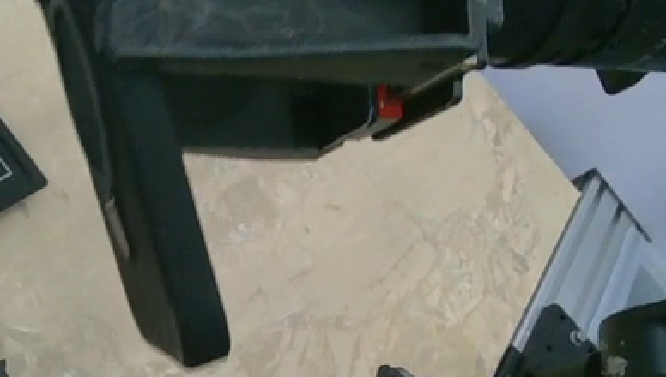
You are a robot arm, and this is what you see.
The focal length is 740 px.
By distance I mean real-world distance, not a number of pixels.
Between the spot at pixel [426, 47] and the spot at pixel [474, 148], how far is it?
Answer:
560mm.
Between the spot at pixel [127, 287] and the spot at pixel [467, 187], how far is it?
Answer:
544mm.
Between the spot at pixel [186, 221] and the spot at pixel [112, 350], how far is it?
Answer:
283mm.
